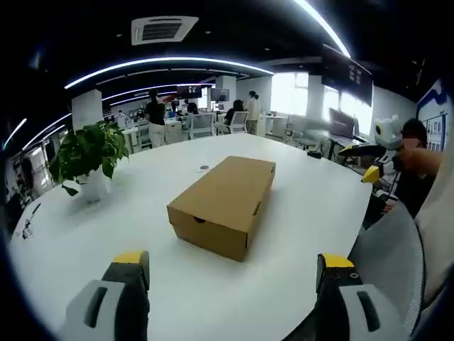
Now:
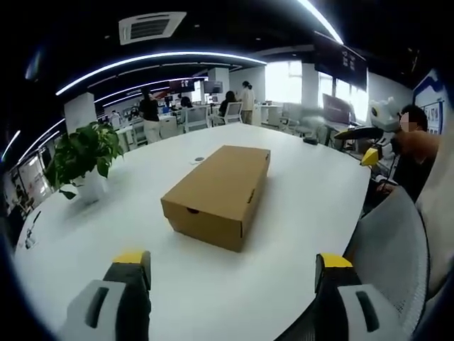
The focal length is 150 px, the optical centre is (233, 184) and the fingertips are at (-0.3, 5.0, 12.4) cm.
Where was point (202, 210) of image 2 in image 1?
[208, 220]
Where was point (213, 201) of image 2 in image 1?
[220, 211]
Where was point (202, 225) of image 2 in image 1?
[207, 234]
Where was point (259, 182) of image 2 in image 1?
[264, 195]
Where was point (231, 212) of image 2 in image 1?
[236, 223]
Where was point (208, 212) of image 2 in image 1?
[214, 222]
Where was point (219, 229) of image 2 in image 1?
[224, 239]
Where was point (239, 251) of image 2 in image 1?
[242, 260]
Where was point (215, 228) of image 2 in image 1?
[220, 238]
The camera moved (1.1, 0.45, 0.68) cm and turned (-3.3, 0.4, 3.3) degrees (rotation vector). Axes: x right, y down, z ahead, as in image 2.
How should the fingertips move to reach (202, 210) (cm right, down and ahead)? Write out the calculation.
Same point in image 1: (208, 220)
Lens distortion: small
Corrected for the turn = (208, 220) rotated by (3.3, -0.4, -3.3) degrees = (209, 212)
Parallax in x = 209 - 202 = 7 px, too small to triangulate
Estimated depth ~ 22.4 cm
Right of the camera ~ -4.8 cm
Down from the camera ~ 4.0 cm
From the fingertips = (right, down, depth) - fingertips = (-4.8, 4.0, 22.4) - (-0.3, 5.0, 12.4) = (-4.5, -1.0, 10.0) cm
Between the fingers? no
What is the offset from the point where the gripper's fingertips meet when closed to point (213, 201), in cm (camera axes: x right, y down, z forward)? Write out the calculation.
Same point in image 1: (220, 211)
Lens distortion: small
Corrected for the turn = (220, 211) rotated by (3.3, -0.4, -3.3) degrees = (220, 203)
Parallax in x = 220 - 213 = 7 px, too small to triangulate
Estimated depth ~ 24.2 cm
Right of the camera = (x - centre x) * depth / focal length = (213 - 233) * 24.2 / 150 = -3.2 cm
Down from the camera = (y - centre y) * depth / focal length = (201 - 184) * 24.2 / 150 = 2.7 cm
From the fingertips = (right, down, depth) - fingertips = (-3.2, 2.7, 24.2) - (-0.3, 5.0, 12.4) = (-2.9, -2.3, 11.8) cm
Between the fingers? no
